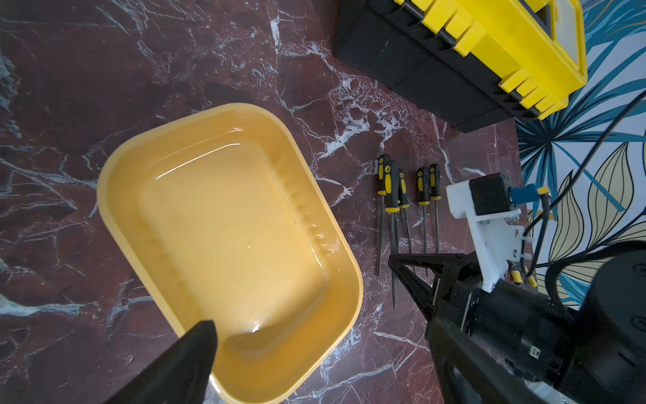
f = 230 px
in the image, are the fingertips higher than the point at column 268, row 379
yes
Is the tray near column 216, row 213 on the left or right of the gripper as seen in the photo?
left
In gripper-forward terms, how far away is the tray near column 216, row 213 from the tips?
155 millimetres
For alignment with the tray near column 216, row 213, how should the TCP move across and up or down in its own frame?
117 millimetres left, 37 millimetres down
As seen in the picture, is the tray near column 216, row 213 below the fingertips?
no
